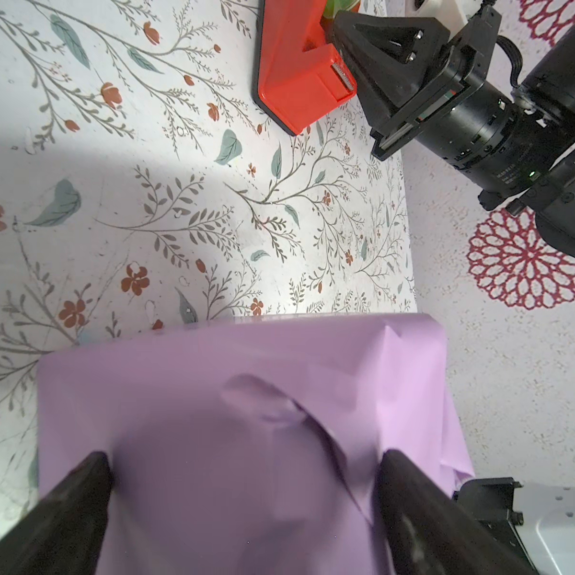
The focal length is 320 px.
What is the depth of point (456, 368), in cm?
58.8
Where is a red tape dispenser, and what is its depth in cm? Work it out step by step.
Position in the image: (301, 82)
Edge pixels: (256, 67), (346, 67)
Apparent span = 346 - 256 = 90 px
Physical span: about 7.2 cm
Distance = focal length * physical span / apparent span = 320 * 7.2 / 90 = 25.6 cm
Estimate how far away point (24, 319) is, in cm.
13.6
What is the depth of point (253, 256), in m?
0.243
